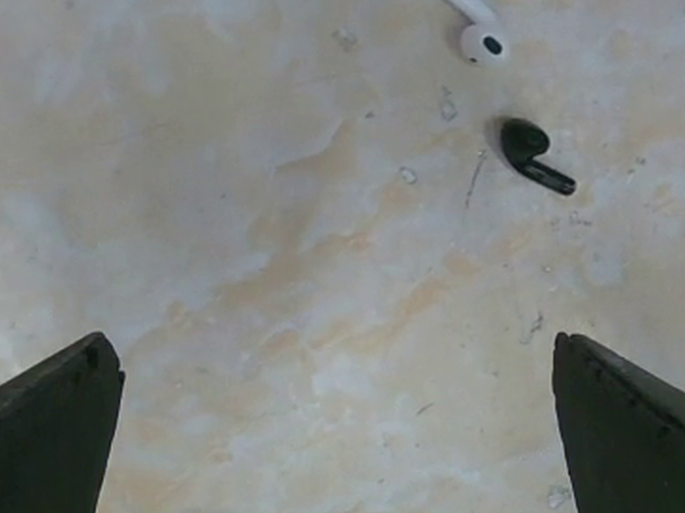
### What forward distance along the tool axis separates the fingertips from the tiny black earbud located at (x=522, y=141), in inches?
3.7 in.

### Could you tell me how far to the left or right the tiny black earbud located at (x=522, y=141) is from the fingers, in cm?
5.7 cm right.

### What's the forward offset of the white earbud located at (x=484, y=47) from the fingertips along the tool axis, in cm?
10.8 cm.

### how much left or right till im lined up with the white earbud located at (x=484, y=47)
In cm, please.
4.3 cm right.

